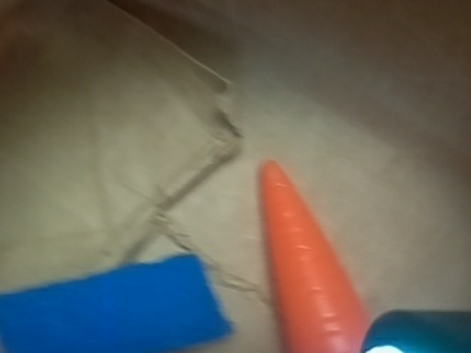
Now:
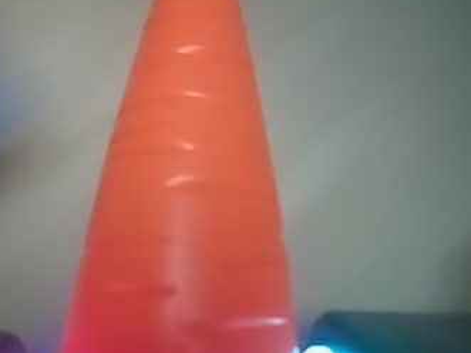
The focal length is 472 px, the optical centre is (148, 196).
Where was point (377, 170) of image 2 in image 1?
[405, 244]
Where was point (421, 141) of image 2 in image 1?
[424, 229]
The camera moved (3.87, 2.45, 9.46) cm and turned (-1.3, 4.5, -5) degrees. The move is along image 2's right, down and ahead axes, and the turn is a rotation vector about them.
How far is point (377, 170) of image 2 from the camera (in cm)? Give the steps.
Same point in image 1: (405, 244)
Lens distortion: too large to triangulate
Depth ≈ 7.4 cm
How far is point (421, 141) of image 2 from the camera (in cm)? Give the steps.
Same point in image 1: (424, 229)
Lens distortion: too large to triangulate
Depth ≈ 7.4 cm
